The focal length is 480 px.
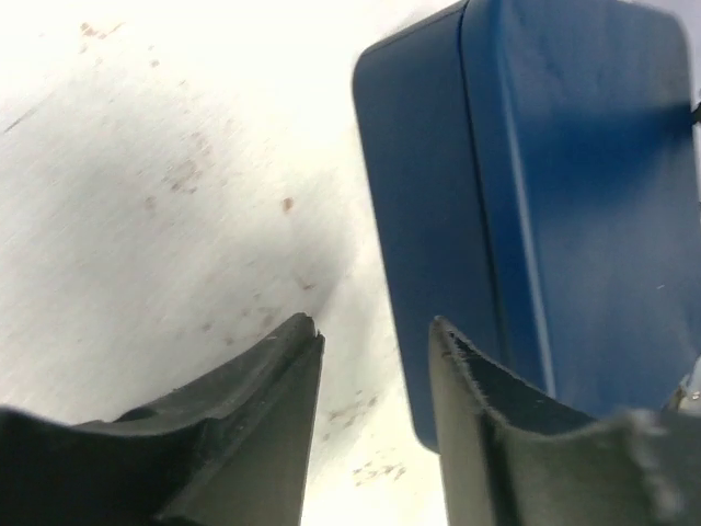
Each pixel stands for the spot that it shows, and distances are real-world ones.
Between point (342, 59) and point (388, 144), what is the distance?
1.49 inches

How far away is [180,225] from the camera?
0.486 ft

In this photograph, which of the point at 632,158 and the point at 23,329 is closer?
the point at 23,329

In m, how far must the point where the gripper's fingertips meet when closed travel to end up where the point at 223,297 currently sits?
0.048

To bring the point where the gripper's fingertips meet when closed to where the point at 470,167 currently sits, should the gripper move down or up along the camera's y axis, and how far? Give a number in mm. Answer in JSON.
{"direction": "up", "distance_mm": 49}

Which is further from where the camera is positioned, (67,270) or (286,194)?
(286,194)

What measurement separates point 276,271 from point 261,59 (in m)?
0.071

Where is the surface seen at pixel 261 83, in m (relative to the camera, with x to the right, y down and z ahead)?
(-0.030, -0.060, 0.162)

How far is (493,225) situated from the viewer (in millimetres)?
147

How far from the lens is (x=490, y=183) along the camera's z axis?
14.4 centimetres

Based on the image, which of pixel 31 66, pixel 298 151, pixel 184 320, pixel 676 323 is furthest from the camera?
pixel 676 323

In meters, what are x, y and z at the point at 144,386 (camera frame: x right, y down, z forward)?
(-0.060, 0.036, 0.143)

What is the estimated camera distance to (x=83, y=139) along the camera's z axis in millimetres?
133

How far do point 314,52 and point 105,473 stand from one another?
0.161 m

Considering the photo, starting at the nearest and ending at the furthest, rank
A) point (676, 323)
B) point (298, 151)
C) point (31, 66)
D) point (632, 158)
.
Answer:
point (31, 66) → point (298, 151) → point (632, 158) → point (676, 323)

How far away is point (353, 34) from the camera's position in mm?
184

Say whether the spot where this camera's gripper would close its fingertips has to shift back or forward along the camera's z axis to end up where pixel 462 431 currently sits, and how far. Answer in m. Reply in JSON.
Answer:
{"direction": "back", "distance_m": 0.081}

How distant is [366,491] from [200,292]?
10.9 centimetres

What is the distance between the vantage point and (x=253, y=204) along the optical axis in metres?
0.162

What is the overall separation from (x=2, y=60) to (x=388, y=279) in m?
0.136

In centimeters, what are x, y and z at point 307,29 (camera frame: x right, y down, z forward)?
(-1.5, -8.4, 17.2)

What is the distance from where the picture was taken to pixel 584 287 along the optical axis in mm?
163

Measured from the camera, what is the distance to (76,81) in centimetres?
13.1

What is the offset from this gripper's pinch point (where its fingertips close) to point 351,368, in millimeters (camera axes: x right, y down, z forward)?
(-6, 23, 38)

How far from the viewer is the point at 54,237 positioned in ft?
0.425

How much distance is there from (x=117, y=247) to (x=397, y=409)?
0.414 feet

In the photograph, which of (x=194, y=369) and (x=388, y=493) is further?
(x=388, y=493)
